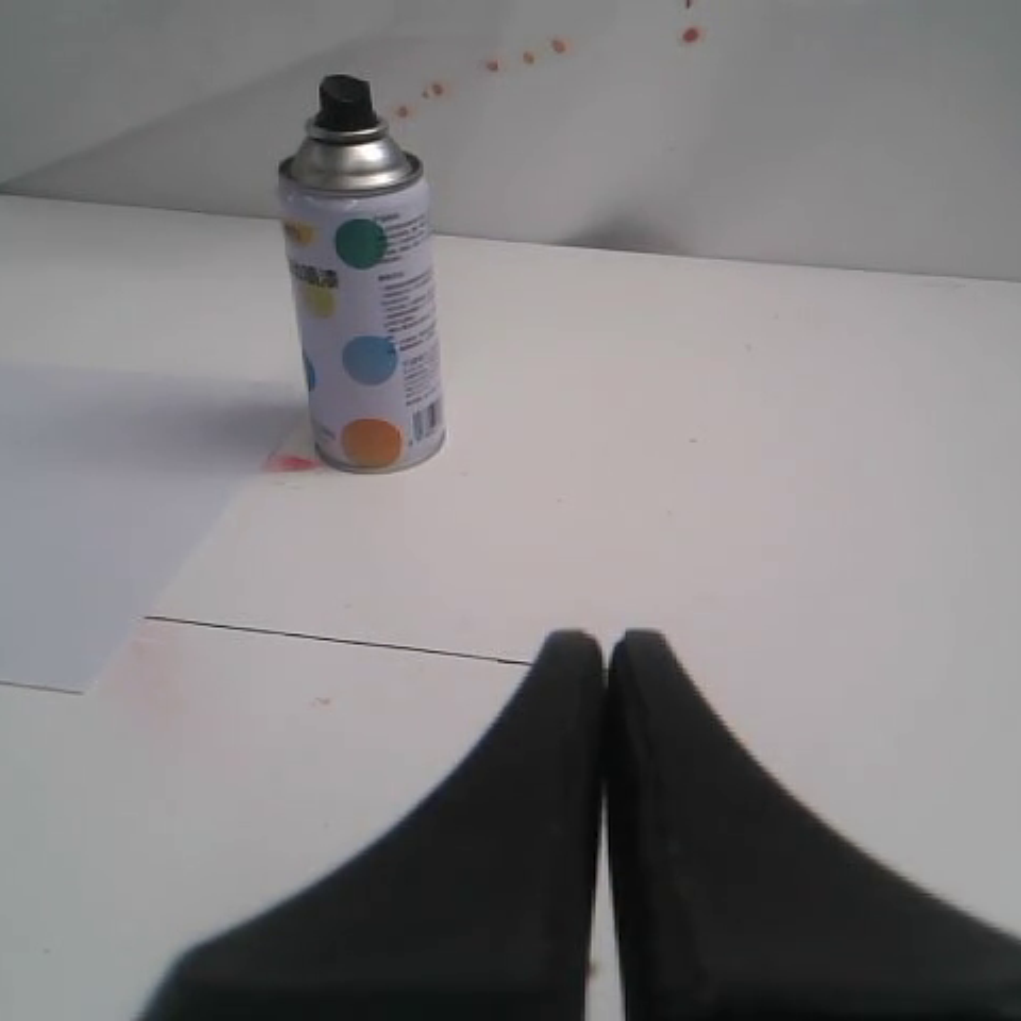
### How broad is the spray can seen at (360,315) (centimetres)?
6.0 centimetres.

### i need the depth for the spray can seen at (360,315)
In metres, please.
0.439 metres.

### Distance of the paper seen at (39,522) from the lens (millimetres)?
445 millimetres.

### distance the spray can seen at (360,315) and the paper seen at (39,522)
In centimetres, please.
16.1 centimetres.

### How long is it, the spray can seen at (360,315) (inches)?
6.7 inches.

